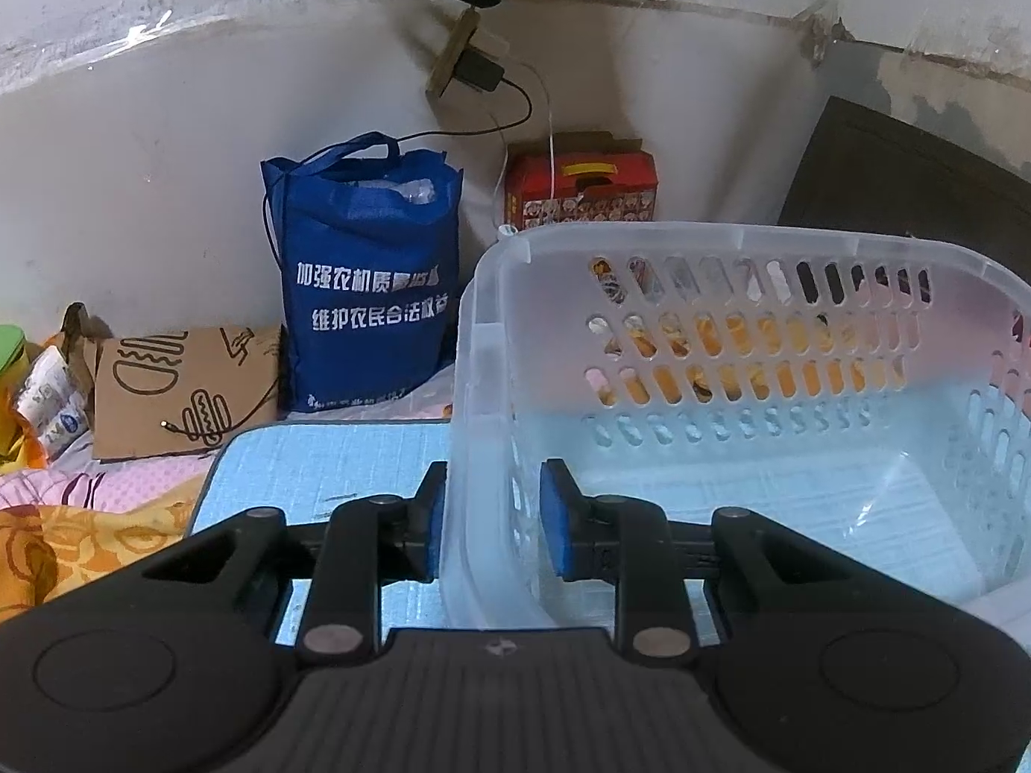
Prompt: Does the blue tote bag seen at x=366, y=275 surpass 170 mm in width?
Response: Yes

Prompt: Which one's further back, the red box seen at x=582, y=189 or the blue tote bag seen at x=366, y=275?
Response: red box

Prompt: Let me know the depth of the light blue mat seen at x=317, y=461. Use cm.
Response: 28.8

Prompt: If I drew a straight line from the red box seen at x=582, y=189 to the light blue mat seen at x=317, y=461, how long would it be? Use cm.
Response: 69.5

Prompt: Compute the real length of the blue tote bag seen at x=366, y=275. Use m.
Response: 0.372

